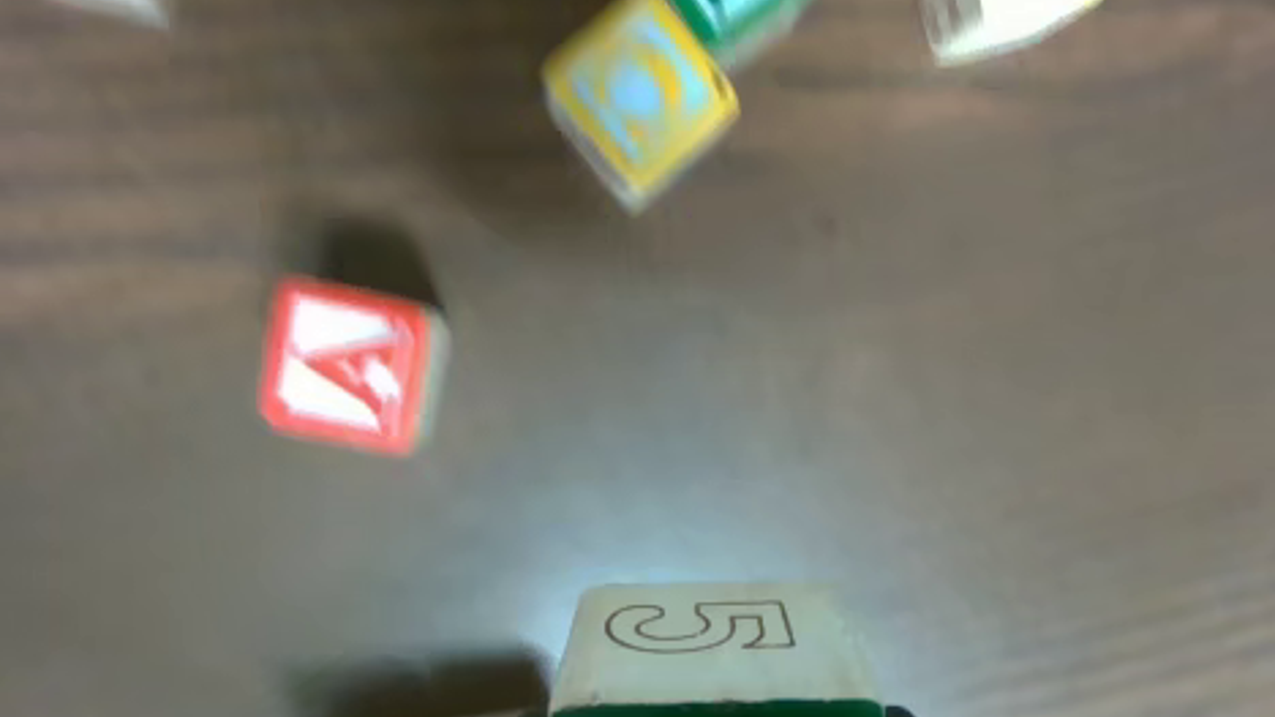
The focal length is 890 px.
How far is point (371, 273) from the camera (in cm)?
20.7
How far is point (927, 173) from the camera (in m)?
0.22
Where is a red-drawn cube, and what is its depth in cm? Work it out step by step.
Position in the image: (355, 339)
Edges: (335, 442), (368, 292)
Size in the image = √((368 − 335)² + (442 − 292)²) = 154 px
True size ≈ 3.1 cm
Distance from the camera = focal length × true size / size in the image = 890 × 3.1 / 154 = 17.9 cm
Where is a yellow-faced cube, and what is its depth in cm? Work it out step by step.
Position in the image: (641, 94)
Edges: (585, 31), (690, 160)
Size in the image = √((690 − 585)² + (160 − 31)²) = 166 px
True size ≈ 3.2 cm
Distance from the camera = focal length × true size / size in the image = 890 × 3.2 / 166 = 17.2 cm
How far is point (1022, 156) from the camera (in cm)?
22.7
